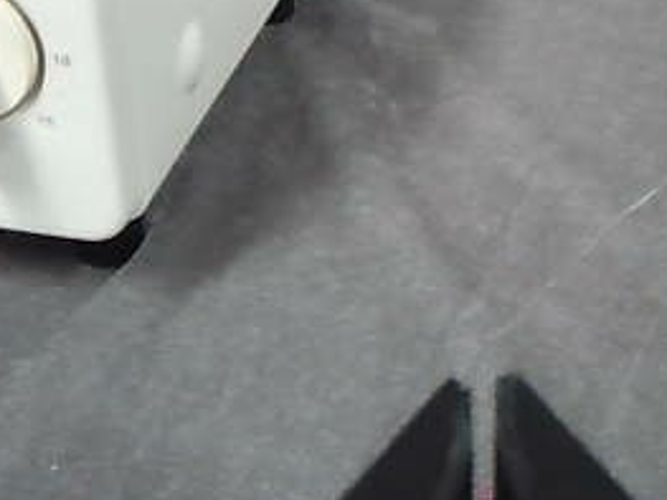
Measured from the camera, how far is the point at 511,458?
0.102m

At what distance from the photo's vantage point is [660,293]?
1.006ft

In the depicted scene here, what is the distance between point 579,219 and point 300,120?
0.322 feet

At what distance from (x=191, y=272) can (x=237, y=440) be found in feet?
0.195

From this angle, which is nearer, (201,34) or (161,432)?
(161,432)

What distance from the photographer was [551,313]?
0.988ft

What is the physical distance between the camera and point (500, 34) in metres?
0.418

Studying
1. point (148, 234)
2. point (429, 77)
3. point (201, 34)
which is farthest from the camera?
point (429, 77)

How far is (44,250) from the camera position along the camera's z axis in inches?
12.71

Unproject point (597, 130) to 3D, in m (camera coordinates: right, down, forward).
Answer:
(0.086, -0.039, 0.368)

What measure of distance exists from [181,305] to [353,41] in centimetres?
14.6

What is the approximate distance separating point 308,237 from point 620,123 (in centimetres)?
11.8

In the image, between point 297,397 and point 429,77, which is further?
point 429,77

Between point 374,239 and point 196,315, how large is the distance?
0.180 ft

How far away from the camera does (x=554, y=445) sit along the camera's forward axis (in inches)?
4.09

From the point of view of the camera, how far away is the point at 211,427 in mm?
274

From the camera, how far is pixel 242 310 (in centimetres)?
30.3

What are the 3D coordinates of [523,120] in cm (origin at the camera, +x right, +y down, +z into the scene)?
(6.3, -4.3, 37.3)

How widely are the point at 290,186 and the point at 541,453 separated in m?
0.247

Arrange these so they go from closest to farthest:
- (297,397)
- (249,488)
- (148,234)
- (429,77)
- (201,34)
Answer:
(249,488) < (297,397) < (201,34) < (148,234) < (429,77)

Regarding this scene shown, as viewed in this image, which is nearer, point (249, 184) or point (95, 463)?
point (95, 463)

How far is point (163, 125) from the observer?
0.290m

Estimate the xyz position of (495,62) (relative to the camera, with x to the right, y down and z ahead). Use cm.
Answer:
(5.7, -6.7, 40.1)
